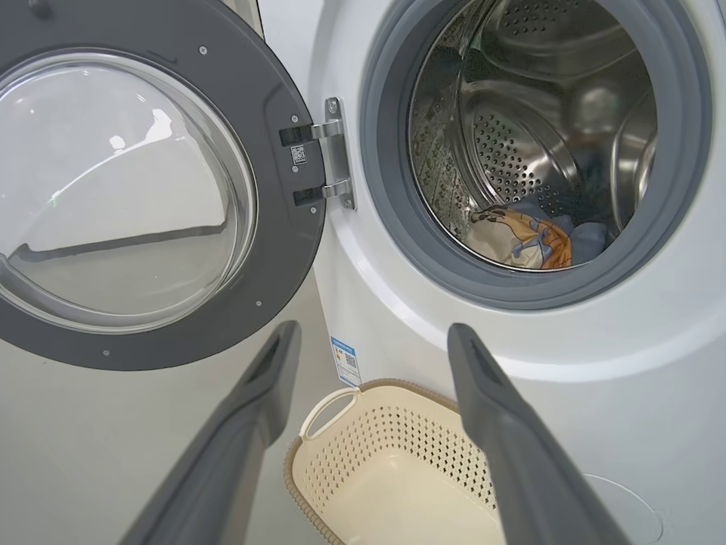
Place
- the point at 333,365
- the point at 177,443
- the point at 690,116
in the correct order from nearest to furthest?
the point at 690,116, the point at 177,443, the point at 333,365

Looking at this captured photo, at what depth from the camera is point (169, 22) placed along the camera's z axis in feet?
1.112

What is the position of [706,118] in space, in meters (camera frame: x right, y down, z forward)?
(0.218, -0.097, 0.227)

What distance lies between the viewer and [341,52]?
0.398 meters

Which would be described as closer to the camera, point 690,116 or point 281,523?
point 690,116

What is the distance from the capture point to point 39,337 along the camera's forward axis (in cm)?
42.0

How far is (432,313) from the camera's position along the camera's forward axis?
479mm

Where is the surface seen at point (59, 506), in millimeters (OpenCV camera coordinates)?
(-464, 359, 546)

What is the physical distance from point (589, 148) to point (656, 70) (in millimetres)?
387

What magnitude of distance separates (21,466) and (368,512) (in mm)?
602

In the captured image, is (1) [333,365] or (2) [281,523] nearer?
(2) [281,523]

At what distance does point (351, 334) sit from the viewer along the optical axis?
611mm

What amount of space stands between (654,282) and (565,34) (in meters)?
0.409

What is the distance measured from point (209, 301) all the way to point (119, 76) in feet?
0.836

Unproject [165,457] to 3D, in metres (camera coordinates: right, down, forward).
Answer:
(-0.328, 0.307, 0.609)

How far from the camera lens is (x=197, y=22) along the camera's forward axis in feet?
1.133

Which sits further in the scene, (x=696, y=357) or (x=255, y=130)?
(x=255, y=130)

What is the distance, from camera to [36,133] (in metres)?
0.321

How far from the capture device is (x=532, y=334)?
388 mm

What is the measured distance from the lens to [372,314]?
544mm

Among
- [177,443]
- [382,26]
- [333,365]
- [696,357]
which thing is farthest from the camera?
[333,365]

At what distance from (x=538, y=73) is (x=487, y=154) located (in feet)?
0.476

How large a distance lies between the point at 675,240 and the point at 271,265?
40.2 cm
